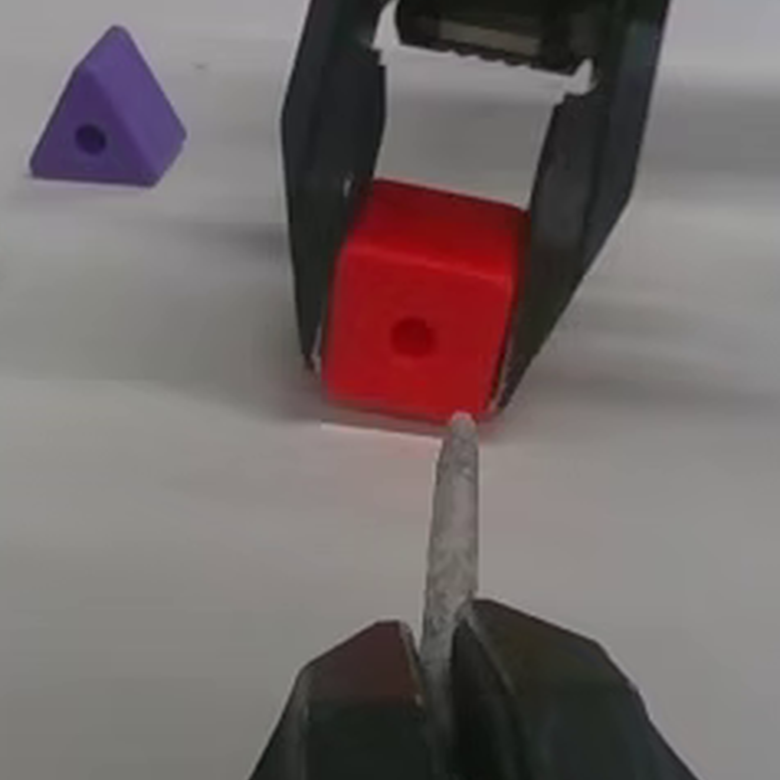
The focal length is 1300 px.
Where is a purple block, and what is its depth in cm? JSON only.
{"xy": [106, 109], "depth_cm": 29.5}
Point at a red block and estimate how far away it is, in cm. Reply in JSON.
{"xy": [417, 309], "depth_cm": 21.3}
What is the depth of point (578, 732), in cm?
7.6
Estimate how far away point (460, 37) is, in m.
0.24
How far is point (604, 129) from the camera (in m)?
0.21
